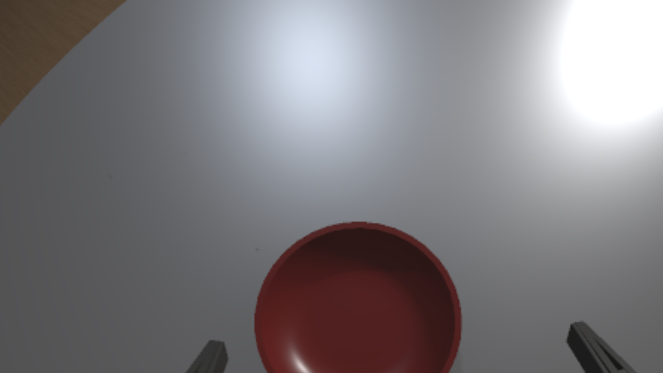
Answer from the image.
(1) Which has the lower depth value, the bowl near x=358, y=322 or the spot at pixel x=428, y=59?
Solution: the bowl near x=358, y=322
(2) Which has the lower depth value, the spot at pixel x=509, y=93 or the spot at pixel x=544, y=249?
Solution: the spot at pixel x=544, y=249
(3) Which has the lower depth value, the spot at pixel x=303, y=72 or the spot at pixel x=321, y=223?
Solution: the spot at pixel x=321, y=223
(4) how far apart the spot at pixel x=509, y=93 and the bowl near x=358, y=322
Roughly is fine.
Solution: 0.17 meters
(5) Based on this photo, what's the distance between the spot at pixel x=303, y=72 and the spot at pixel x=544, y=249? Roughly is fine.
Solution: 0.17 meters
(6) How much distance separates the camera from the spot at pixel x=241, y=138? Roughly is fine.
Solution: 0.24 meters
